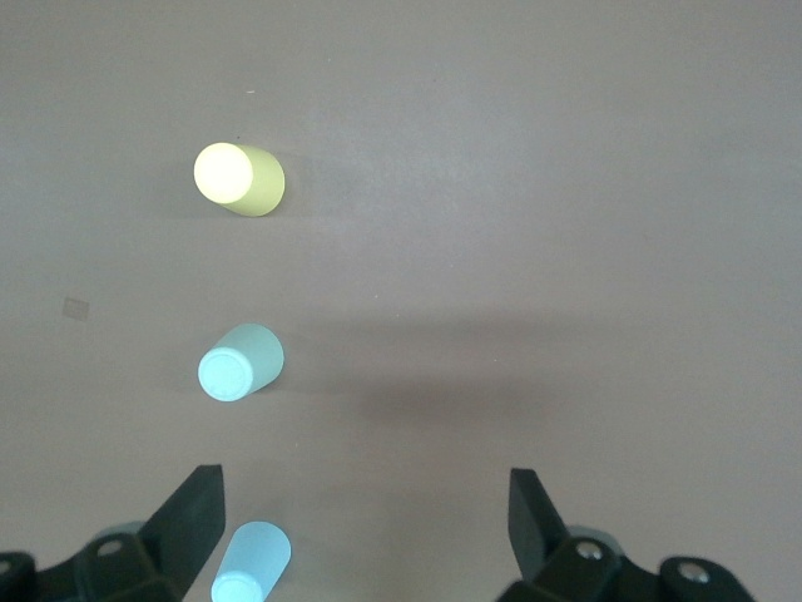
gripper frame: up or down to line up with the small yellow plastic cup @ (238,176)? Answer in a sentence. For pointing at the small yellow plastic cup @ (238,176), the required vertical shift in the end effector's frame is up.
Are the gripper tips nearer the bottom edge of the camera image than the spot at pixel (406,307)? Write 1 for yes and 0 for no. 1.
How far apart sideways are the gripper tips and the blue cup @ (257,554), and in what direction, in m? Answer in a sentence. I need to move sideways to line up with the blue cup @ (257,554), and the move is 0.146 m to the left.
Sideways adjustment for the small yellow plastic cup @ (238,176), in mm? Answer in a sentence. Taken left-right from the claw, the small yellow plastic cup @ (238,176) is located 138 mm to the left.
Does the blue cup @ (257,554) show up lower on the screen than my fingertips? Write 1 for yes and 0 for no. 1.
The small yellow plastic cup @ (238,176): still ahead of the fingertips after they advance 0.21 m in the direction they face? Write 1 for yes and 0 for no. 1
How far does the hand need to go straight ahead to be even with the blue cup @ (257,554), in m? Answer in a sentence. To be level with the blue cup @ (257,554), the gripper must still advance 0.336 m.
